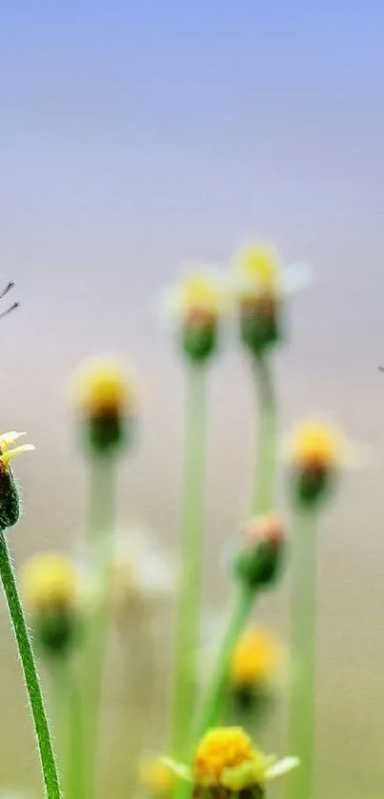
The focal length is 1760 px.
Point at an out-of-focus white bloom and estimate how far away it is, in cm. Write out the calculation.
Location: (140, 570)
Opposite edges: (136, 528), (143, 603)
Size in the image = √((143 - 136)² + (603 - 528)²) = 75 px
Physical size ≈ 1.1 cm
Depth = focal length × physical size / size in the image = 1760 × 1.1 / 75 = 25.8 cm
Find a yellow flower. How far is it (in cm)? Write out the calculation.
Location: (230, 763)
Opposite edges: (164, 762), (297, 762)
Size in the image = 297 - 164 = 133 px
Physical size ≈ 1.4 cm
Depth = focal length × physical size / size in the image = 1760 × 1.4 / 133 = 18.5 cm
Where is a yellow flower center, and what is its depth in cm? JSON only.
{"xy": [221, 754], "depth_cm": 19.0}
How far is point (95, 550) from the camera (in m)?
0.249
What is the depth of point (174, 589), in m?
0.252
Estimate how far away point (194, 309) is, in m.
0.260
